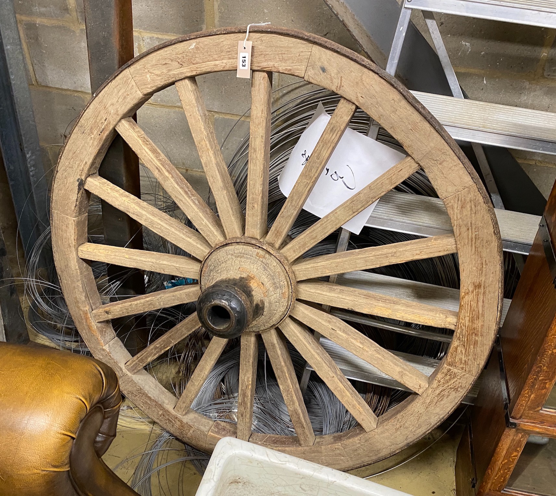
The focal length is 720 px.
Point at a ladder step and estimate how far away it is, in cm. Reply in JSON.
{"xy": [440, 223], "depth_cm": 145.4}
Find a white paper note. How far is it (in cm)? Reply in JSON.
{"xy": [338, 169], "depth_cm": 146.8}
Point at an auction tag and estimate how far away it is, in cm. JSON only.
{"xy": [244, 59], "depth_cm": 136.7}
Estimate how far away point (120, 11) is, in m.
1.553
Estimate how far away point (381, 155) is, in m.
1.426
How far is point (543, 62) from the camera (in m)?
1.686
